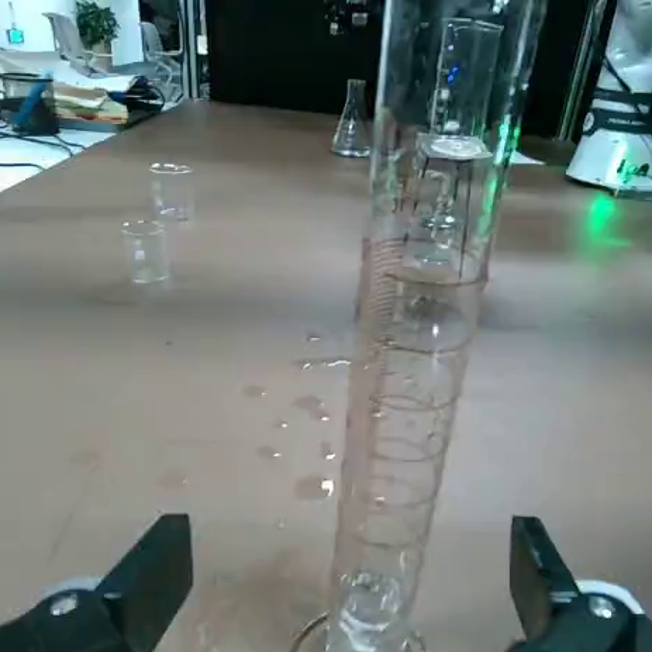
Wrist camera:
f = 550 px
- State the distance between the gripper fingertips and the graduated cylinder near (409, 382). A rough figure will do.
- approx. 0.05 m
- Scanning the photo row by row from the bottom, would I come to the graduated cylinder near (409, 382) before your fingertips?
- no
